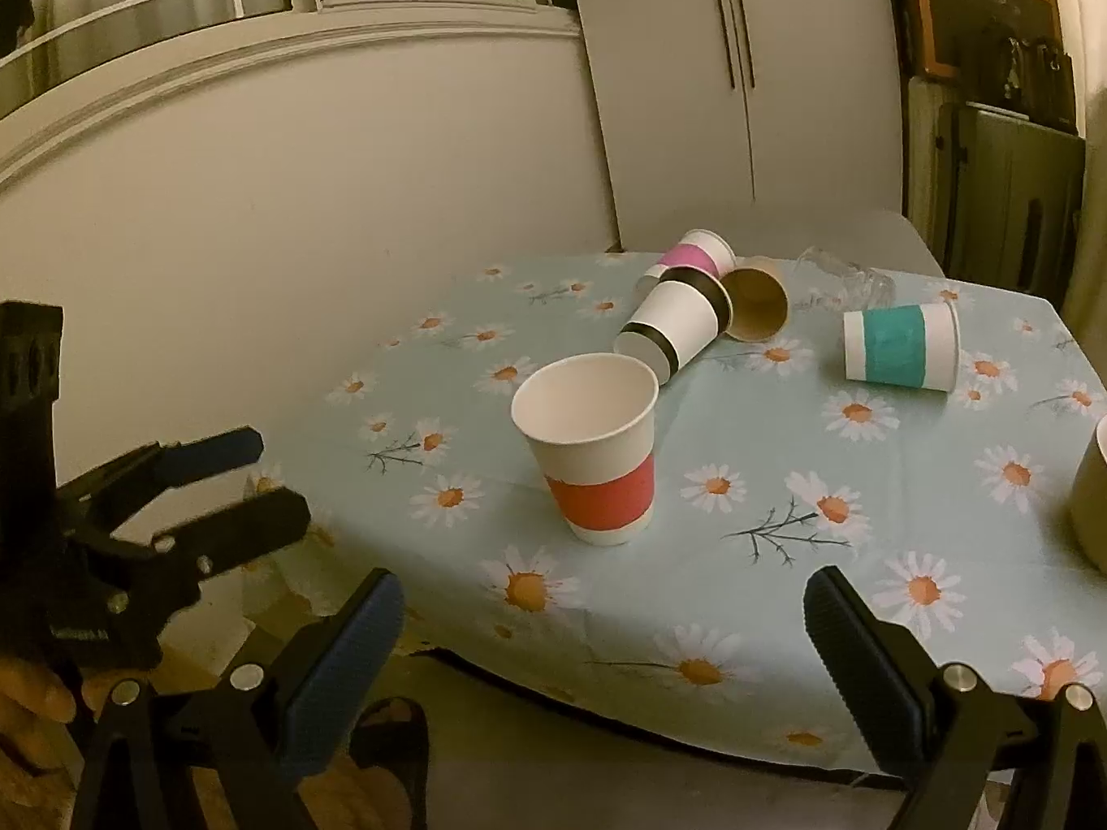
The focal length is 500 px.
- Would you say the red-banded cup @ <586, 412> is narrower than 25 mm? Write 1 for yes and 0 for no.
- 0
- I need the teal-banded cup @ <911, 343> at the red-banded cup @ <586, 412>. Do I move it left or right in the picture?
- Left.
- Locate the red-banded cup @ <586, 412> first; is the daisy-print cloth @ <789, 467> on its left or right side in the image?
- Right.
